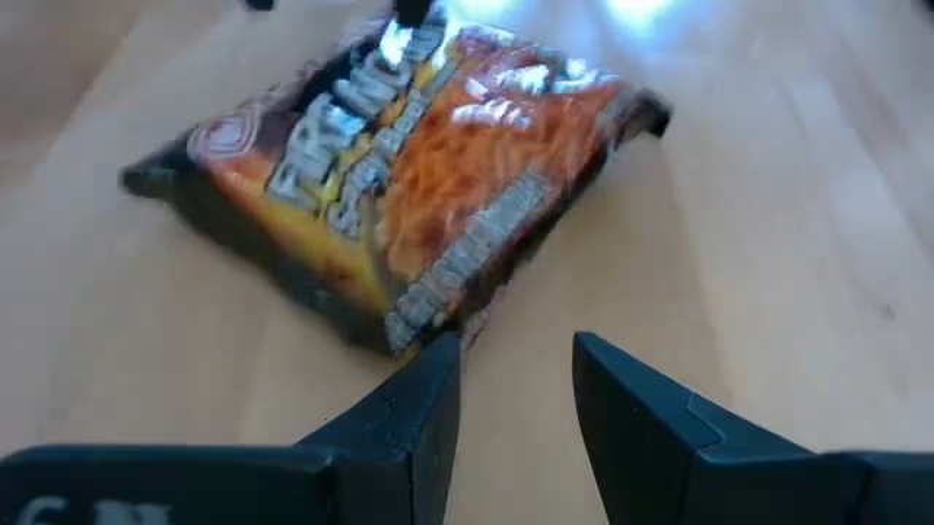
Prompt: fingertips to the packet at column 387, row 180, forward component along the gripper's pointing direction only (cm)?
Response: 3.7

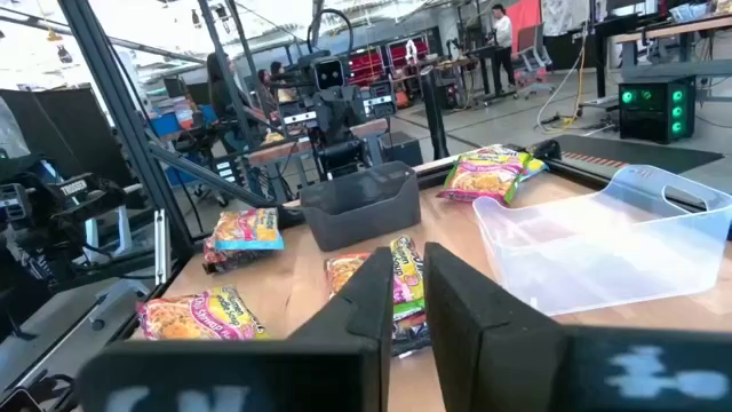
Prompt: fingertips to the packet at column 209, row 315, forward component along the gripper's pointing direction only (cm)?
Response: 21.2

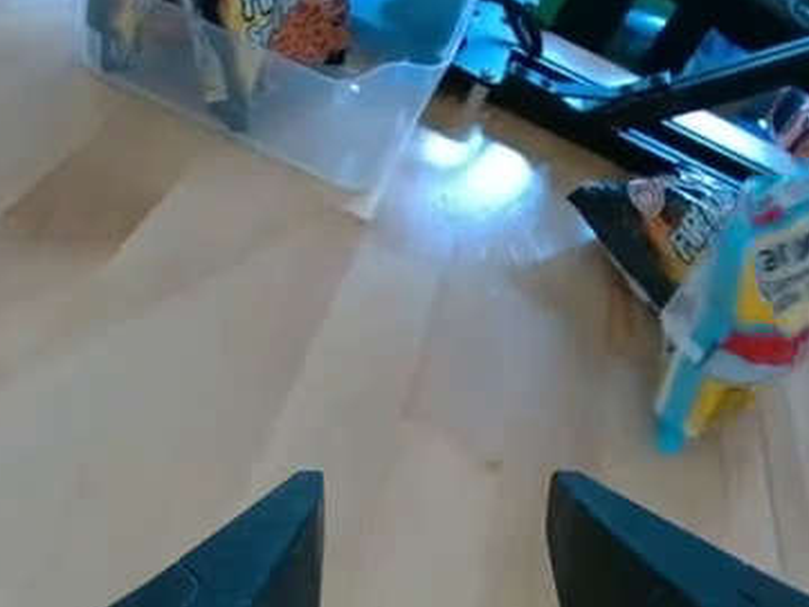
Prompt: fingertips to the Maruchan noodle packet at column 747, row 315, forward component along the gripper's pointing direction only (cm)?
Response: 20.9

